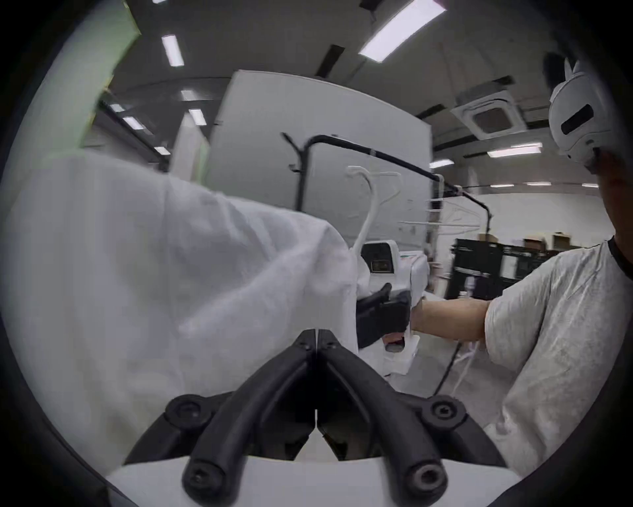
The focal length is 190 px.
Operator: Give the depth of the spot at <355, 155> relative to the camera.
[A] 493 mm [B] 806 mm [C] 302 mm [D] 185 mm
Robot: B
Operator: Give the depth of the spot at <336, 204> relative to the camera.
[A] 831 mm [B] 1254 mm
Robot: A
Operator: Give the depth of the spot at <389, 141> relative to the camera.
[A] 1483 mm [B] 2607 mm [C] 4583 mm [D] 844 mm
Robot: D
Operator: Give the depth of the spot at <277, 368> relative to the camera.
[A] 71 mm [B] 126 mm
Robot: A
